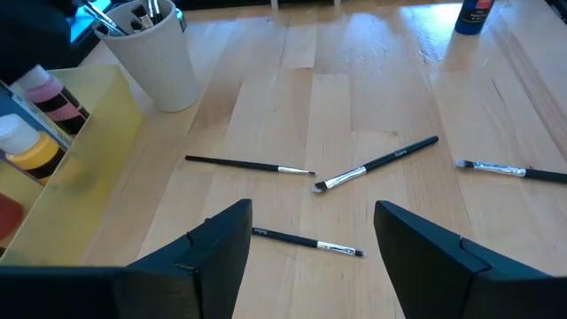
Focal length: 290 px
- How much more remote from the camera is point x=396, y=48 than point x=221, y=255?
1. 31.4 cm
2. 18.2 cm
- 1.
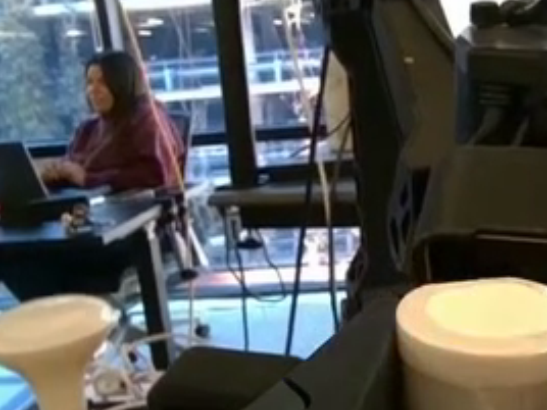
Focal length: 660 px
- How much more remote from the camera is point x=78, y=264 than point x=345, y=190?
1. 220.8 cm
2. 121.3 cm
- 2.
